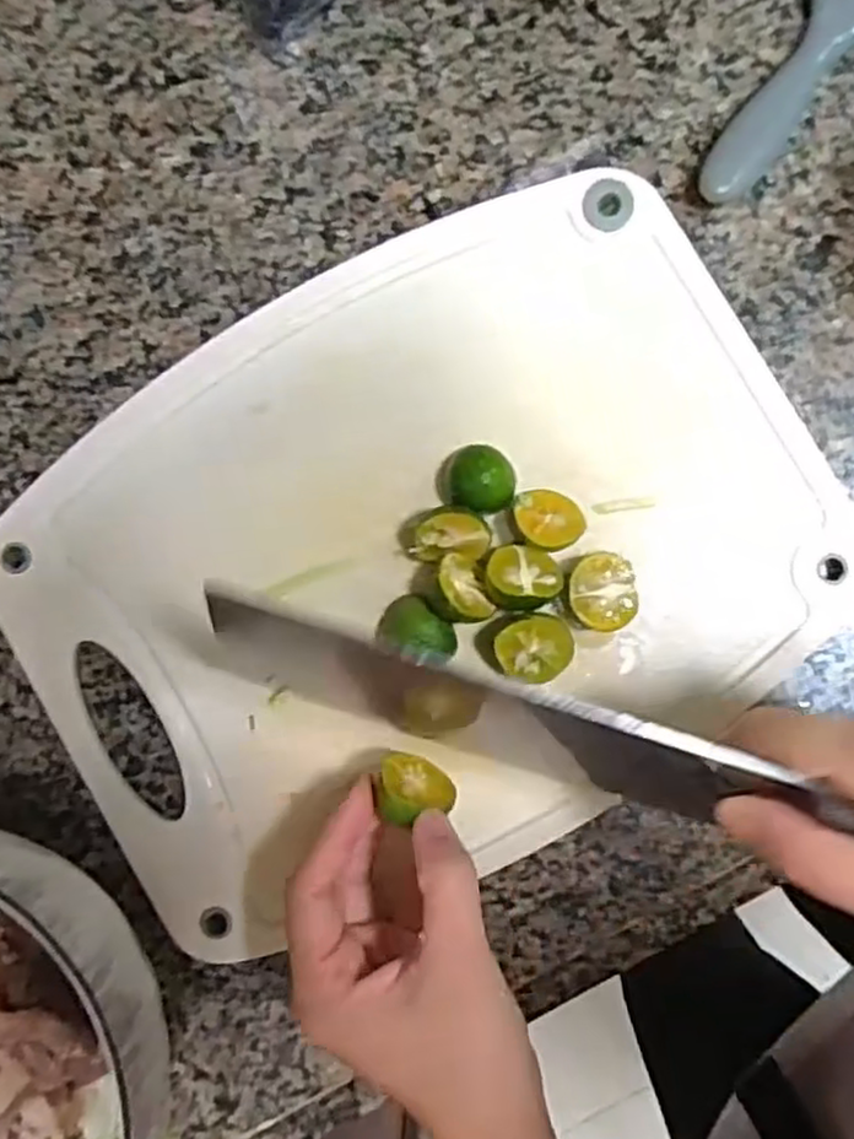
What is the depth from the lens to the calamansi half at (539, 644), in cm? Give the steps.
Edge pixels: (493, 649), (575, 649)
Actual size across the line of sight ≈ 3.5 cm
Apparent size = 575 − 493 = 82 px
Focal length ≈ 850 px
Distance from the camera = focal length × actual size / apparent size = 850 × 3.5 / 82 = 36.3 cm
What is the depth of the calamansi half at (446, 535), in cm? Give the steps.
Edge pixels: (400, 538), (491, 532)
Actual size across the line of sight ≈ 3.8 cm
Apparent size = √((491 − 400)² + (538 − 532)²) = 91 px
Distance from the camera = focal length × actual size / apparent size = 850 × 3.8 / 91 = 35.5 cm
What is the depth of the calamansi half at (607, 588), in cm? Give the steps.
Edge pixels: (602, 551), (602, 634)
Actual size across the line of sight ≈ 3.4 cm
Apparent size = 634 − 551 = 83 px
Distance from the camera = focal length × actual size / apparent size = 850 × 3.4 / 83 = 34.8 cm
